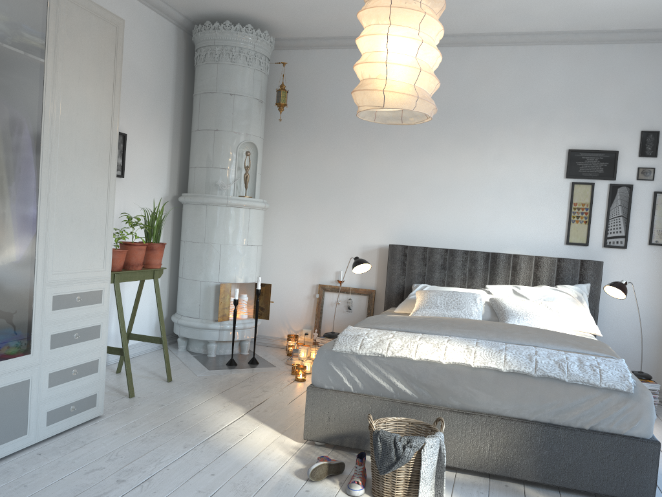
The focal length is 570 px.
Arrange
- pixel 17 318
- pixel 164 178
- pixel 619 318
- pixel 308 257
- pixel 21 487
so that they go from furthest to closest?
pixel 308 257
pixel 164 178
pixel 619 318
pixel 17 318
pixel 21 487

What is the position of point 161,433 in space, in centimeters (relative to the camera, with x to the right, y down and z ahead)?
(-89, 92, 301)

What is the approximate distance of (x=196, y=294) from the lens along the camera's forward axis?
15.6 feet

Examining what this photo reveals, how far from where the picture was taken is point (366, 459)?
9.45 ft

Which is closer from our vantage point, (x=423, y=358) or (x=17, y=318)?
(x=423, y=358)

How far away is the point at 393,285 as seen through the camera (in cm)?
488

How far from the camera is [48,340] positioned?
2.76 meters

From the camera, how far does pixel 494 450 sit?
2.71 meters

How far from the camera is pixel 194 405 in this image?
3.51 m

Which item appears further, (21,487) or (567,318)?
(567,318)

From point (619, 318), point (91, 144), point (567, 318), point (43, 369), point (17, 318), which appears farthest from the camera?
point (619, 318)

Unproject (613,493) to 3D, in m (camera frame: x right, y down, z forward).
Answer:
(1.27, 1.05, 2.57)

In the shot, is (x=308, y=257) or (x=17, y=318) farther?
(x=308, y=257)

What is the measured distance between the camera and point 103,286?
3.11 m

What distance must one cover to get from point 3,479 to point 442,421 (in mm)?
1862

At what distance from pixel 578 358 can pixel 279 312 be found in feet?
10.1

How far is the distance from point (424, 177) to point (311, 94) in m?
1.29

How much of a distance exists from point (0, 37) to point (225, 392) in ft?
8.99

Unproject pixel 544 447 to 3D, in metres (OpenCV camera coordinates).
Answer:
(0.99, 0.87, 2.65)

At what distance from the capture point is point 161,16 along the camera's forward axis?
4.64 metres

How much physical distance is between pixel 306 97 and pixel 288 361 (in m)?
2.38

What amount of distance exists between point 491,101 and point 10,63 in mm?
3599

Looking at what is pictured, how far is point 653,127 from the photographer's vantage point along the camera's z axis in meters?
4.43
